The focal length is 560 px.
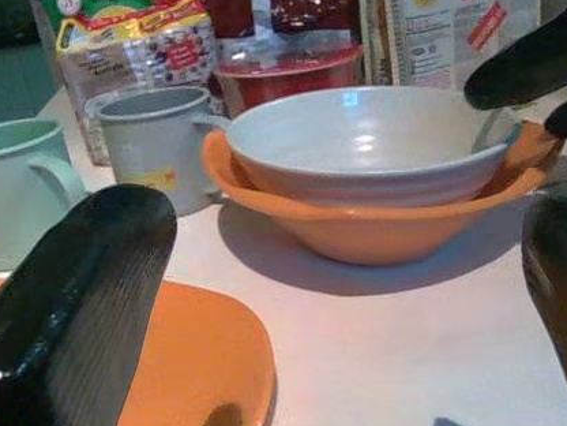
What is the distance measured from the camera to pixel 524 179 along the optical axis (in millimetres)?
254

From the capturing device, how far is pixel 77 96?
500mm

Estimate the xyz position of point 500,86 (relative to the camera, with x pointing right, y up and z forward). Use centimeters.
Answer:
(10.8, 6.2, 26.6)

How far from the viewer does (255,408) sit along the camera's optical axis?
0.206 meters

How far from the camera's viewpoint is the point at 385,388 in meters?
0.226

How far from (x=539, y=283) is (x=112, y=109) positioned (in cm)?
37.5

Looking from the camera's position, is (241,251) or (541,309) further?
(241,251)

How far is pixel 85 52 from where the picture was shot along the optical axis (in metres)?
0.487

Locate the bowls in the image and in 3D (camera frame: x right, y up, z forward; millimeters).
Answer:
[372,149], at (59, 42, 363)

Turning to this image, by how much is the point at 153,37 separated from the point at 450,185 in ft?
1.144

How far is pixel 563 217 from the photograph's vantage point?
0.286 feet

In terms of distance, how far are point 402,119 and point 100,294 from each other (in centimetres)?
31.8

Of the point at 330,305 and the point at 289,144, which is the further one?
the point at 289,144

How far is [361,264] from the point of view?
30.4 centimetres

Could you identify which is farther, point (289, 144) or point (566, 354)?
point (289, 144)

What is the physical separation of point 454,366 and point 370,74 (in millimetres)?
348

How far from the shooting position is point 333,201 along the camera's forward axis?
262 millimetres

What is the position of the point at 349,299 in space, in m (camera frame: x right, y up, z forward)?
(0.033, -0.043, 0.282)
